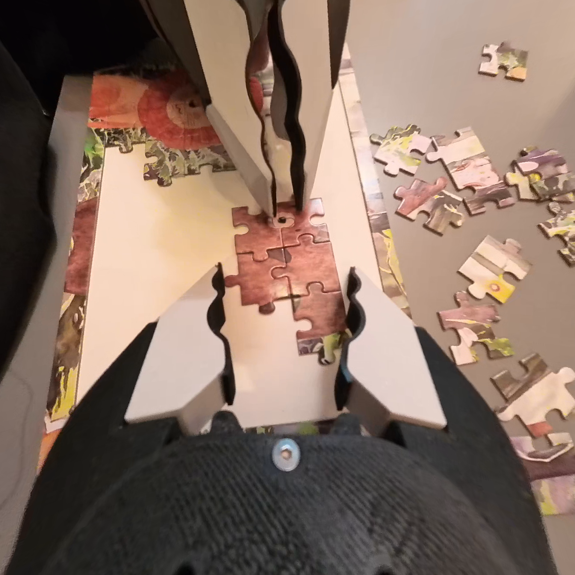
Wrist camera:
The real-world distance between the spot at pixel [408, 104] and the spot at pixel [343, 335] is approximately 187mm.
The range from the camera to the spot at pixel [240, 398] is 136mm.
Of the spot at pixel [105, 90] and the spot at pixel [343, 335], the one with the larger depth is the spot at pixel [105, 90].
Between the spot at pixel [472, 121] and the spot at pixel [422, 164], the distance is 55mm.
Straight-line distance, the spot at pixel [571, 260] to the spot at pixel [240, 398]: 218mm.
